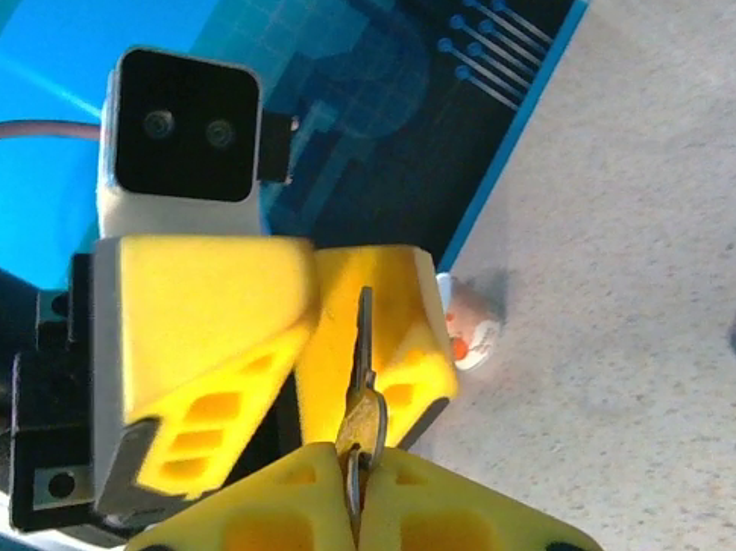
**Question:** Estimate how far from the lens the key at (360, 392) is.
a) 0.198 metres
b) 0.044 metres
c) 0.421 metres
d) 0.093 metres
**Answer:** d

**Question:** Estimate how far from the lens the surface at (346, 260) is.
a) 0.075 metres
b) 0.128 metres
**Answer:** b

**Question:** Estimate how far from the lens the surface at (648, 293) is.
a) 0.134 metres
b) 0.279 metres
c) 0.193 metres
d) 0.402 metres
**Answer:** d

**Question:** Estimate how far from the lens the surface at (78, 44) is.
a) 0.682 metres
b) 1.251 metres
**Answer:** a

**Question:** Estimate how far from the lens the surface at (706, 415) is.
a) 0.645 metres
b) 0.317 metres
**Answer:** b

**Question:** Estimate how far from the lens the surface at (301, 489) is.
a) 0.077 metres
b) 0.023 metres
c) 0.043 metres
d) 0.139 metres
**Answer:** a

